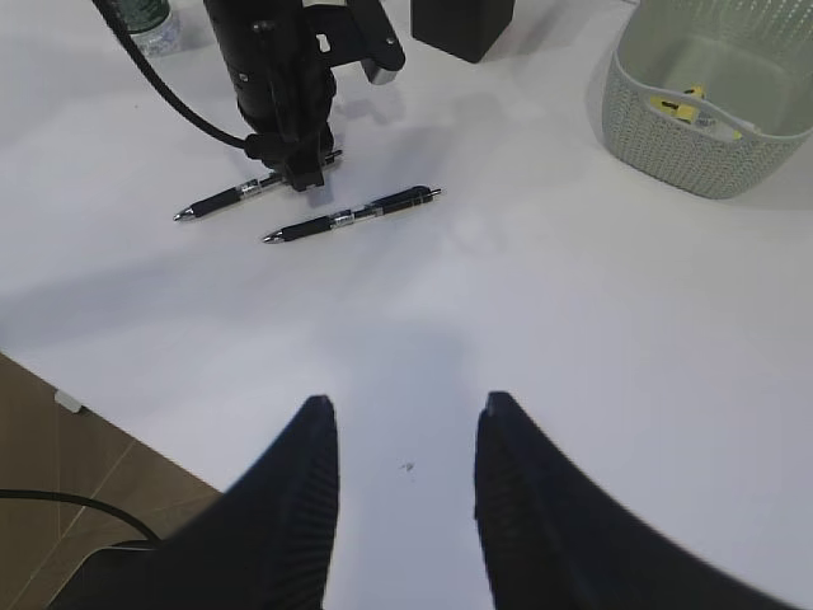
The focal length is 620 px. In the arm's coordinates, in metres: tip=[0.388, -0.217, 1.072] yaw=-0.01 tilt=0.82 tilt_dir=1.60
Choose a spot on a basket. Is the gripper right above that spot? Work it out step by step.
Basket: at (667, 127)
Spot straight below the gripper: (413, 501)
Offset right in the picture ≈ 0.188 m
Offset up in the picture ≈ 0.250 m
Picture right, in the arm's axes = (cos(yaw), sin(yaw)) = (cos(-0.01), sin(-0.01)) = (1.000, -0.010)
Picture up, in the arm's axes = (-sin(yaw), cos(yaw)) = (0.010, 1.000)
Move = offset right × picture right + offset up × picture up = 0.188 × (1.000, -0.010) + 0.250 × (0.010, 1.000) = (0.191, 0.248) m
Target = tip + move = (0.388, -0.217) + (0.191, 0.248) = (0.579, 0.031) m
Distance to move = √(0.191² + 0.248²) = 0.313 m
Lined up (within 0.02 m)? 0.313 ≥ 0.02, so no
